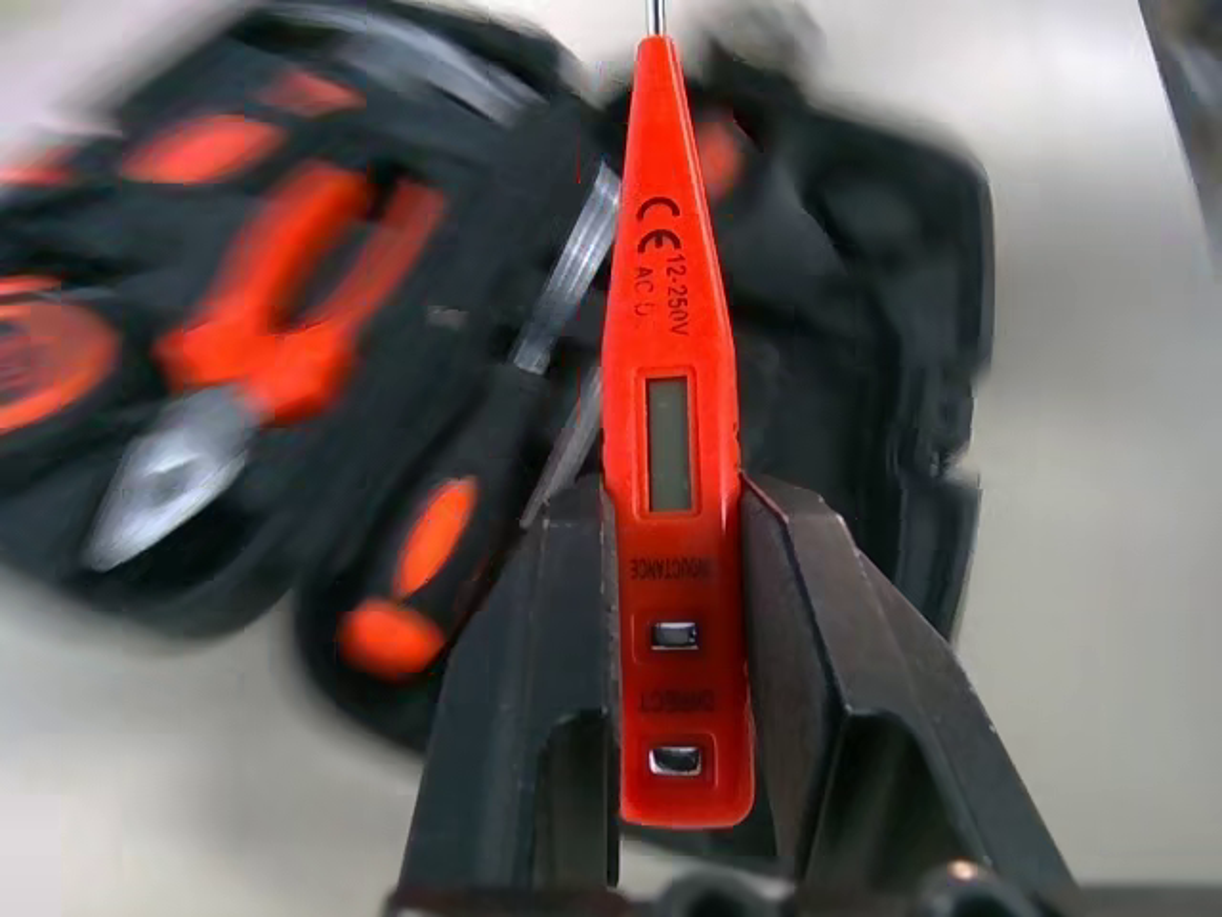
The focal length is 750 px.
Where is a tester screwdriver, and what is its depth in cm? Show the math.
Position in the image: (669, 419)
Endpoints: (603, 417), (737, 411)
Size in the image = √((737 − 603)² + (417 − 411)²) = 134 px
True size ≈ 1.7 cm
Depth = focal length × true size ÷ size in the image = 750 × 1.7 ÷ 134 = 9.5 cm
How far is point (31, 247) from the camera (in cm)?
20.6
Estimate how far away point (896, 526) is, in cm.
18.3
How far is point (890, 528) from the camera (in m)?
0.184
